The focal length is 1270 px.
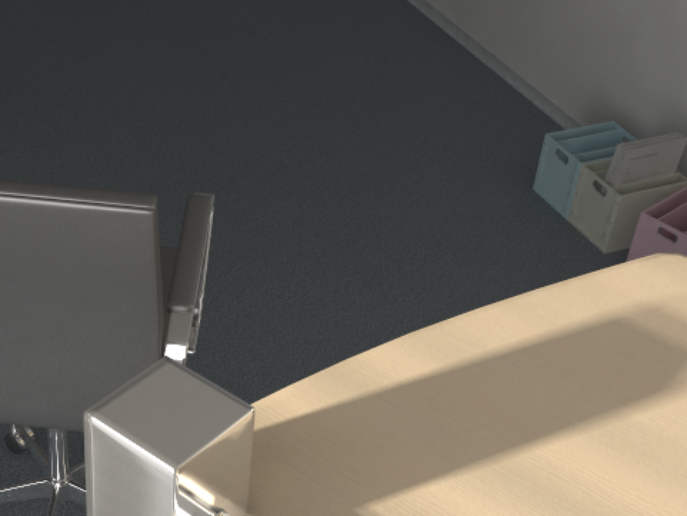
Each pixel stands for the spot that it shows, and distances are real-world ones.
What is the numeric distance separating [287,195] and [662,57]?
1.17 m

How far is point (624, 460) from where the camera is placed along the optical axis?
0.87 metres

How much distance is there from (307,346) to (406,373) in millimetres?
2374

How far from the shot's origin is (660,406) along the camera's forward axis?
3.03 ft

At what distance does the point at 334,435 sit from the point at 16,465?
212cm

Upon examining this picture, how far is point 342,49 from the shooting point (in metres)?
4.72

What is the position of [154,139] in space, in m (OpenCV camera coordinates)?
(-0.61, -0.38, 4.08)

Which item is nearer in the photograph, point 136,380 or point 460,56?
point 136,380

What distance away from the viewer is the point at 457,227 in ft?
12.5

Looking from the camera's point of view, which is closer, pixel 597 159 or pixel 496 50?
pixel 597 159

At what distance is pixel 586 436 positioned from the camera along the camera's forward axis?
0.89 metres

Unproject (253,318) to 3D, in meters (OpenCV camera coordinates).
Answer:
(-0.24, 0.16, 3.36)

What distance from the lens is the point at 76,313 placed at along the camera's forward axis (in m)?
2.05

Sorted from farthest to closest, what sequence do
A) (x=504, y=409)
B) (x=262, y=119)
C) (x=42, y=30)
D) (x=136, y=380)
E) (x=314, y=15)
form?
(x=314, y=15)
(x=42, y=30)
(x=262, y=119)
(x=504, y=409)
(x=136, y=380)

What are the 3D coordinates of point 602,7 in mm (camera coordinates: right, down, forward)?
(795, -772, 4147)

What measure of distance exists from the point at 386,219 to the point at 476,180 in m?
0.39

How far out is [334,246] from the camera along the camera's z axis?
12.1 feet

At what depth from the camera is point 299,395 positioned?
0.89 meters

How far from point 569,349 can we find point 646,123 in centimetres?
322

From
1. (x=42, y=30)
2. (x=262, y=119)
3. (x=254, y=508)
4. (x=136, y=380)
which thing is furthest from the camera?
(x=42, y=30)

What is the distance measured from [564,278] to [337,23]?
1.68m

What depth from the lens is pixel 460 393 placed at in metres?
0.91

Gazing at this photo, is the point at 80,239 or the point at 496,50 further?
the point at 496,50
